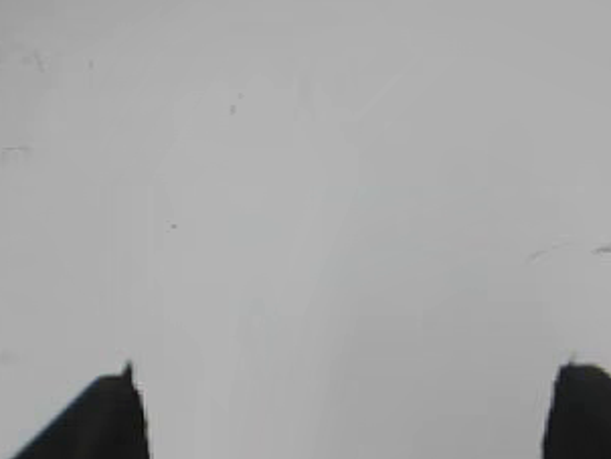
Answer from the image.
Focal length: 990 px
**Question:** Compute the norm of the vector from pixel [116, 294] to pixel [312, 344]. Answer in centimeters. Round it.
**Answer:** Straight line: 8 centimeters.

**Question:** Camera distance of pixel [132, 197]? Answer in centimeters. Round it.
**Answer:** 40 centimeters or so.

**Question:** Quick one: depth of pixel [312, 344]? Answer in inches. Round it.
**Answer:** 14 inches.

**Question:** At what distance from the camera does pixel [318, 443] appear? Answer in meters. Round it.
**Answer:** It's roughly 0.33 meters from the lens.

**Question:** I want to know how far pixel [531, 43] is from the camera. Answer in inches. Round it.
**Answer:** The camera is 17 inches from pixel [531, 43].

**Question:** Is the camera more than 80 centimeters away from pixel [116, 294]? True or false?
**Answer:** false

